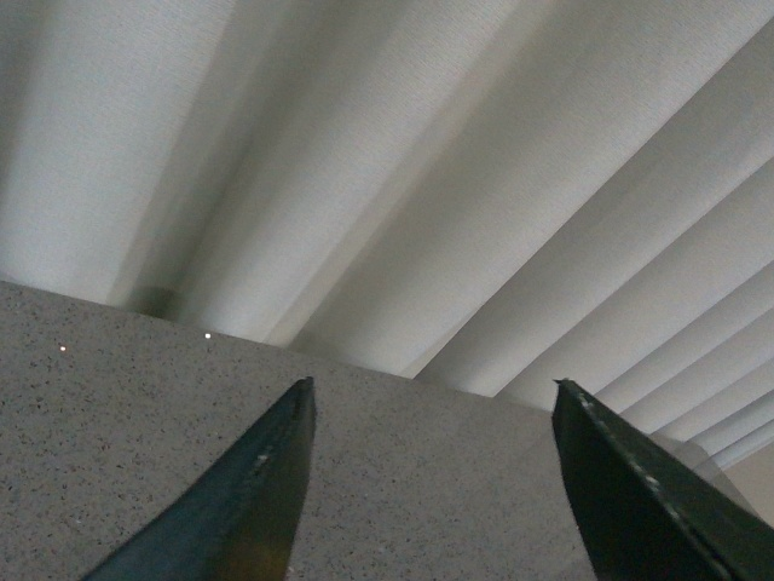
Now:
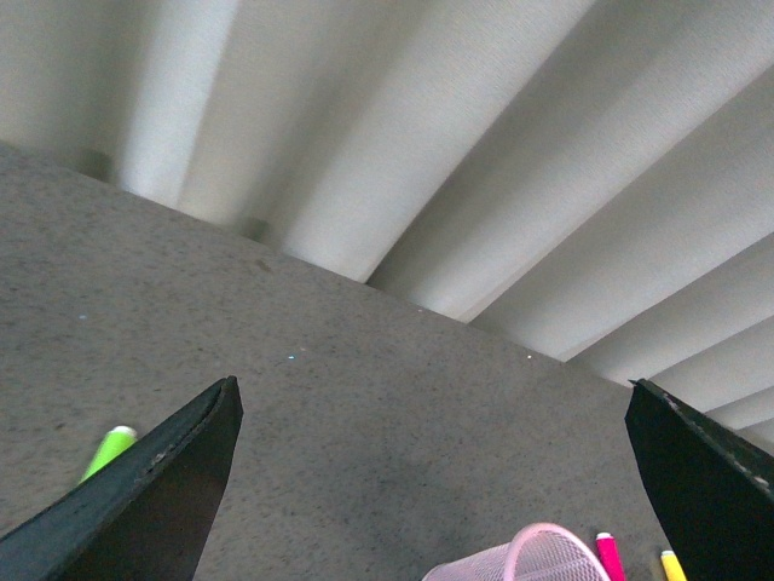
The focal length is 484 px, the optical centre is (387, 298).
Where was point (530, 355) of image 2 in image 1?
[366, 376]
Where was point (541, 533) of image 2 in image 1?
out of view
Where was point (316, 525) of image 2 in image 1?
out of view
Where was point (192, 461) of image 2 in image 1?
on the gripper
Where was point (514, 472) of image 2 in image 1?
[343, 531]
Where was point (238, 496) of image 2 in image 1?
out of view
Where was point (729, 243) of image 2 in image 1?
[554, 212]
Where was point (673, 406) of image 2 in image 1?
on the gripper
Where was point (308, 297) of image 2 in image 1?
[7, 327]
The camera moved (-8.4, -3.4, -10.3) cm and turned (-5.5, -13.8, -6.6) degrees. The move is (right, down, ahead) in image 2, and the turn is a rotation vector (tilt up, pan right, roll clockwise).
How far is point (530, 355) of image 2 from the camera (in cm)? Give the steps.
Match in image 1: (366, 376)
Lens distortion: small
Without the rotation = (366, 376) rotated by (5.5, 13.8, 6.6) degrees = (477, 334)
Shift in x = 477 - 530 = -53 px
Pixels from centre = 477 - 387 = 90 px
Depth = (focal length * move right - pixels from centre * move ahead) / shift = (484 * (-8.4) - 90 * (-10.3)) / (-53) = (-4065.6 - (-927)) / (-53) = -3138.6 / (-53) = 59.2 cm
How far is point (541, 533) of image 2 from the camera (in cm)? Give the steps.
Match in image 1: out of view, so can't triangulate
Estimated depth ≈ 28.2 cm
